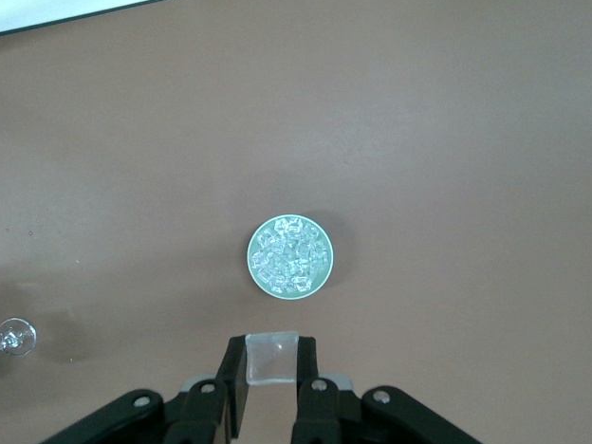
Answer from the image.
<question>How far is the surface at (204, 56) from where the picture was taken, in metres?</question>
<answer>~0.597 m</answer>
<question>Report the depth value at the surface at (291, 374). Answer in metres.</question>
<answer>~0.154 m</answer>
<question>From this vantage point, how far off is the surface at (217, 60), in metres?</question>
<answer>~0.597 m</answer>
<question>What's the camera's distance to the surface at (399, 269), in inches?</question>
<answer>~24.5 in</answer>
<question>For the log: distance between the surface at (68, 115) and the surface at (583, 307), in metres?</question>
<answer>~0.932 m</answer>
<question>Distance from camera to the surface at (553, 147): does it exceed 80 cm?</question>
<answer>no</answer>
